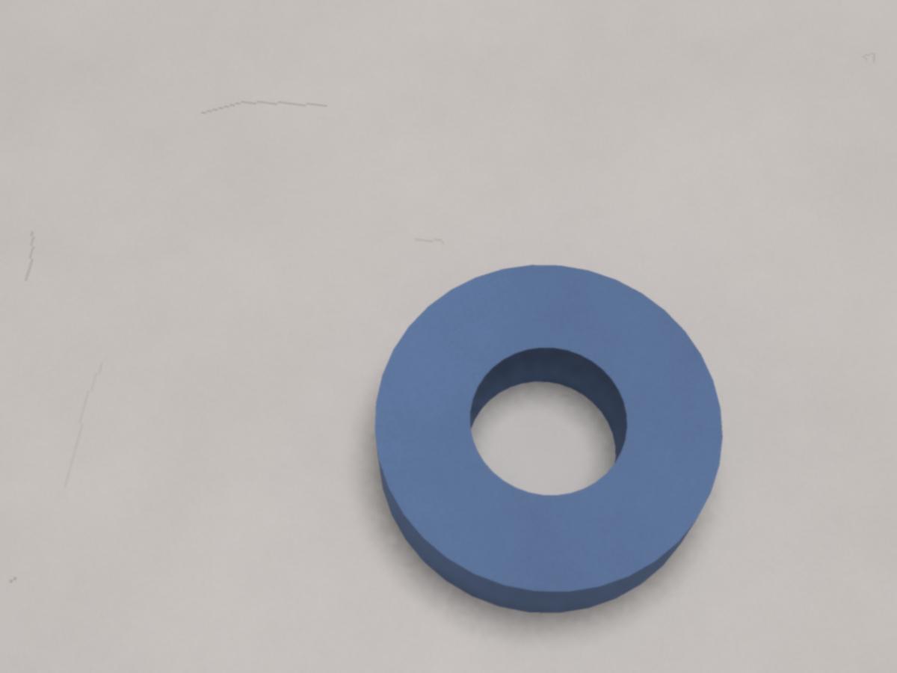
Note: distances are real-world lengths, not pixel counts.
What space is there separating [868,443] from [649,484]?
0.057m

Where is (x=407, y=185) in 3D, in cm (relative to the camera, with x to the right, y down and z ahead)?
(-1.0, -3.6, 31.2)

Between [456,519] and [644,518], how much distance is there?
1.46 inches

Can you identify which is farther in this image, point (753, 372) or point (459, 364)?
point (753, 372)

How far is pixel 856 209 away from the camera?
0.311 meters

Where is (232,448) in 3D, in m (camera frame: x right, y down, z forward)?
(-0.047, 0.024, 0.285)

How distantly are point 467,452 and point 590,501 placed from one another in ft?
0.087

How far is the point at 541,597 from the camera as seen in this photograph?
0.259 m

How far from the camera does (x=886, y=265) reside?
30.5 centimetres

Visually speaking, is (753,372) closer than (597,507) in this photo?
No

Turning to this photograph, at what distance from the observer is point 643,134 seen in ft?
1.045

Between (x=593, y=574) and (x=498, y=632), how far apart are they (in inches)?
1.06

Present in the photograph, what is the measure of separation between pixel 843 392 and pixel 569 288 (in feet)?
0.219

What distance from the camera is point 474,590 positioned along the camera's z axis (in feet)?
0.876

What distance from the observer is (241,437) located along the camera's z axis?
11.26 inches

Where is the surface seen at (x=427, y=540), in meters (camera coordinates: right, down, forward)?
(-0.004, 0.040, 0.258)

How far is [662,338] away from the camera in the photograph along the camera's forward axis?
276 mm

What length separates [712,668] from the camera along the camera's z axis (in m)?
0.267

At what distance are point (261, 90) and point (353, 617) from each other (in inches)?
5.17

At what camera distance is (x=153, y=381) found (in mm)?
291
